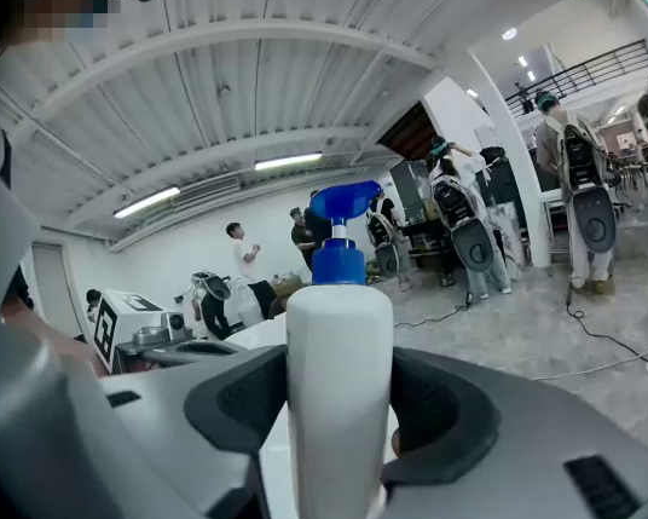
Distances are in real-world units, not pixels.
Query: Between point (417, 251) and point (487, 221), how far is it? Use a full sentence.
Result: The segment joining point (487, 221) and point (417, 251) has a length of 168.9 centimeters.
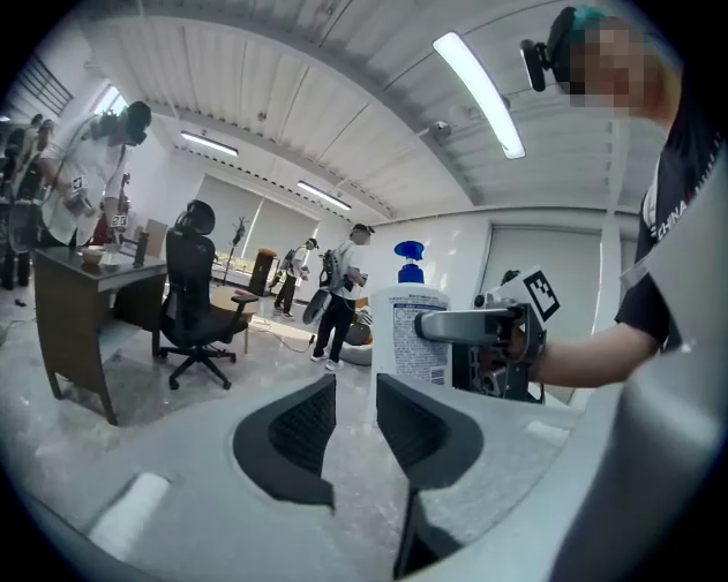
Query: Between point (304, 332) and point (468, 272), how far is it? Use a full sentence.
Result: The segment joining point (468, 272) and point (304, 332) has a length of 278.1 centimeters.
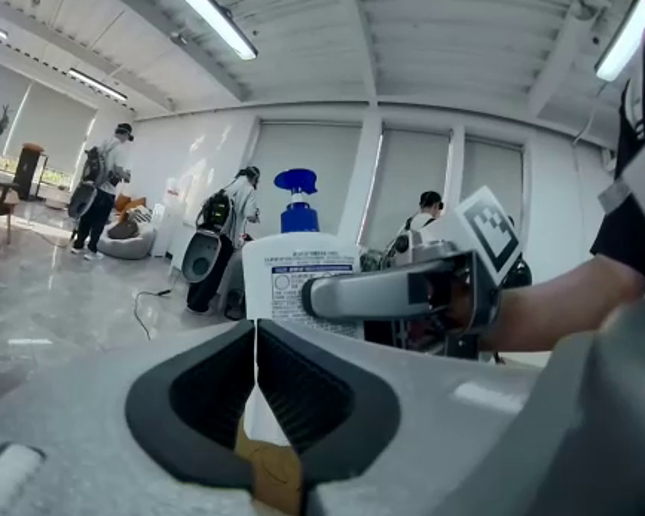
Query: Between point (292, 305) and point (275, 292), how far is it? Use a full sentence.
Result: The segment joining point (275, 292) and point (292, 305) has a length of 1.4 centimeters.
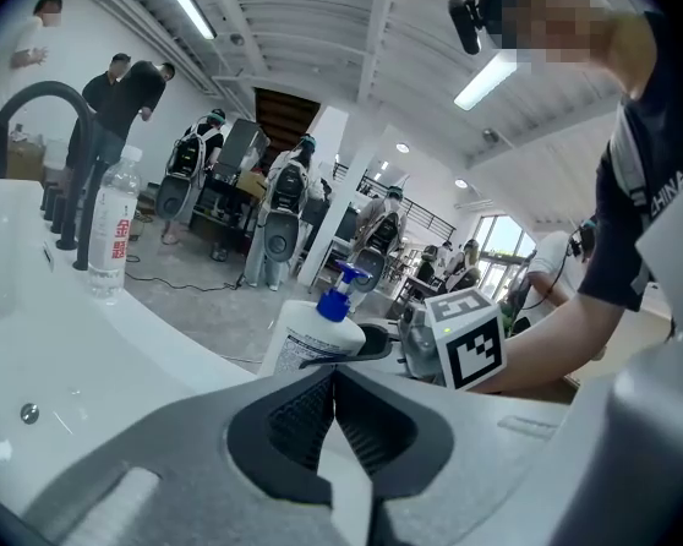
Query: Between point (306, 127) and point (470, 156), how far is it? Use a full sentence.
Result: The segment joining point (470, 156) and point (306, 127) has a length of 290.0 centimeters.
